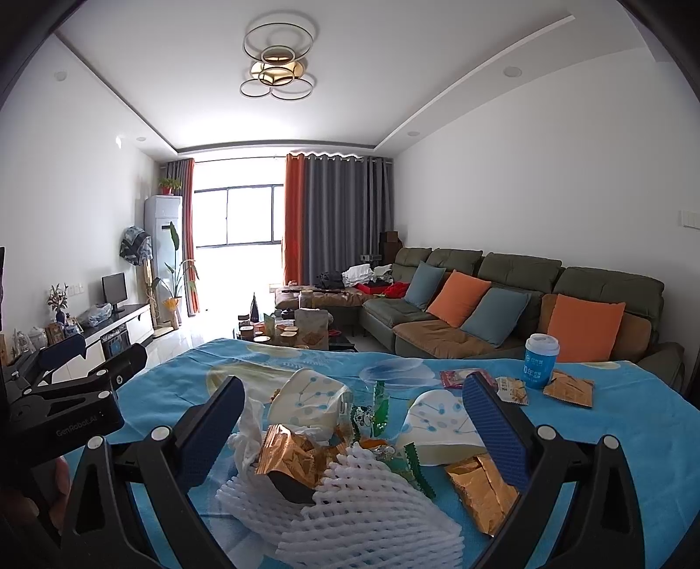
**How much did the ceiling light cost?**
Can't tell from the photo

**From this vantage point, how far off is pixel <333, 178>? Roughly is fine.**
Approximately 12 feet

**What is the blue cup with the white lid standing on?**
It is standing on the table covered with a blue cloth.

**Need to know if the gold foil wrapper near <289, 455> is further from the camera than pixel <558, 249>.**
Nope

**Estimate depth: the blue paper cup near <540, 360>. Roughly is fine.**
Approximately 1 foot

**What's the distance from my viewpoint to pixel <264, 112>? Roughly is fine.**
Approximately 7 feet

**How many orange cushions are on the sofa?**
Two

